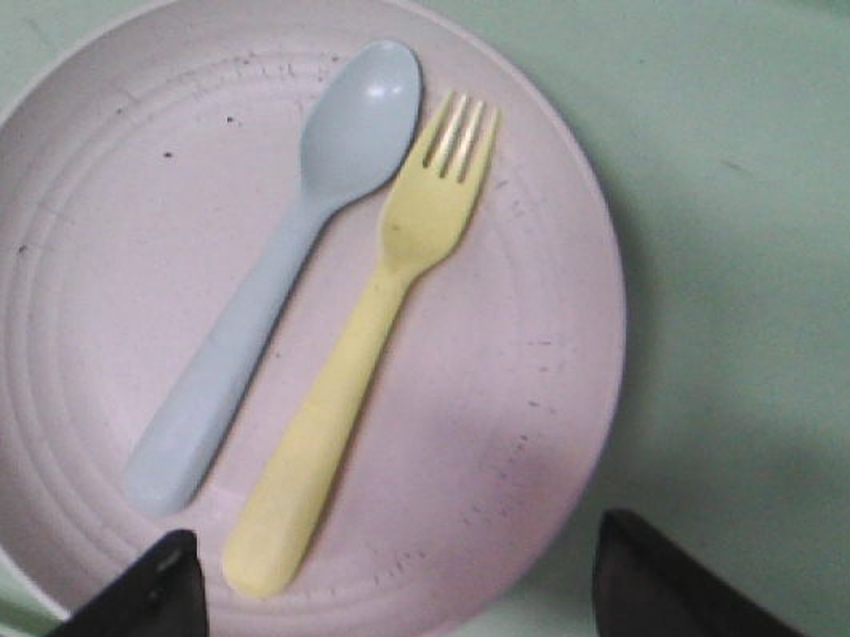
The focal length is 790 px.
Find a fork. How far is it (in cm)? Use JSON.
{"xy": [431, 204], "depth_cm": 24.0}
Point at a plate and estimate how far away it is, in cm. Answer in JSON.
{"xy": [117, 204], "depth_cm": 25.0}
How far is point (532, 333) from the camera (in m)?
0.233
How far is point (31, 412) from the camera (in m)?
0.237
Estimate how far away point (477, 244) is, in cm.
24.1
